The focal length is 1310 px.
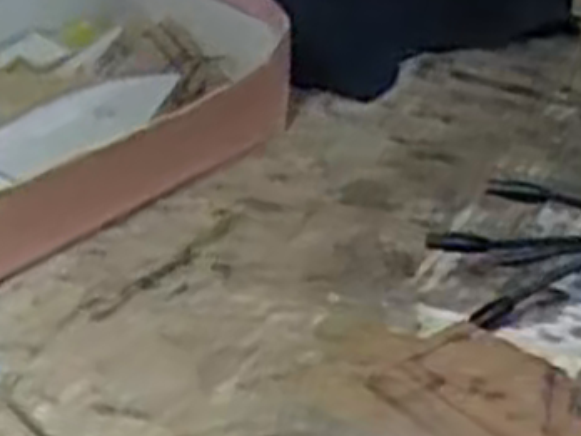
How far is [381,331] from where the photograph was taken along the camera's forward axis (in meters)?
0.672

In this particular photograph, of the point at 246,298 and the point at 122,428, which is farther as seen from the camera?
the point at 246,298

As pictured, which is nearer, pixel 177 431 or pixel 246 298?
pixel 177 431

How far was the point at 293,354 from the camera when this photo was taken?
660 mm

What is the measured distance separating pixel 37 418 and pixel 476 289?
242 millimetres

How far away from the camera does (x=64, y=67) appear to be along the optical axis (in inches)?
31.83

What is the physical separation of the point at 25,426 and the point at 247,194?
0.220 meters

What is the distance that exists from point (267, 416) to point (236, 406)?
0.017m

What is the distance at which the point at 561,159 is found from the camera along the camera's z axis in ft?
2.722

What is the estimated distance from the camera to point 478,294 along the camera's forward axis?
70.7 cm

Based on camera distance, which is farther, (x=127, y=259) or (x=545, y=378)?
(x=127, y=259)

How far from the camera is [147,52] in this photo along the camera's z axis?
82.2 cm

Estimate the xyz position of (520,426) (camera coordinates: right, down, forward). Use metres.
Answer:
(0.108, 0.099, 0.615)

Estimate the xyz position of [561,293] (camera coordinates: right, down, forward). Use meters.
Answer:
(0.145, 0.040, 0.695)

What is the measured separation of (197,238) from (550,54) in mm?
334

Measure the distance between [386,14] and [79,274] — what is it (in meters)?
0.404

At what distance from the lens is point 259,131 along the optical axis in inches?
32.59

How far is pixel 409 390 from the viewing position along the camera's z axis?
2.073 ft

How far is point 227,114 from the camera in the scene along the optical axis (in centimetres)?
80.8

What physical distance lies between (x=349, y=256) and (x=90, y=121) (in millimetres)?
173

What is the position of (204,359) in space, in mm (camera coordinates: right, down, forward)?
(-43, 71, 661)
